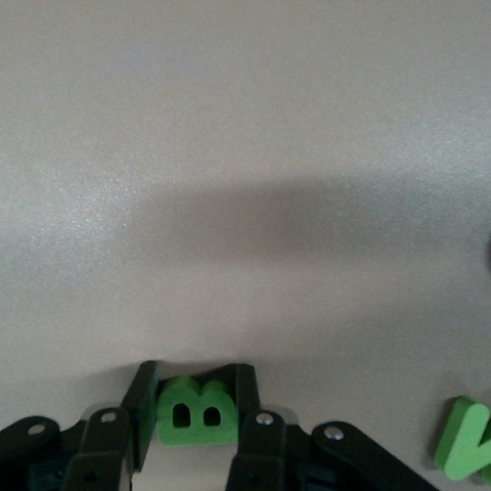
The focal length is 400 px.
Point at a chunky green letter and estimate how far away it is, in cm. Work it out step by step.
Pixel: (193, 416)
Edge pixels: (197, 384), (197, 444)
Apparent size = 444 - 384 = 60 px
Physical size ≈ 2.1 cm
Depth = focal length * physical size / apparent size = 400 * 2.1 / 60 = 14.0 cm
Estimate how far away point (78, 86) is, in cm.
14.6
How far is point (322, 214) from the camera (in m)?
0.151
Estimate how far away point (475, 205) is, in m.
0.151
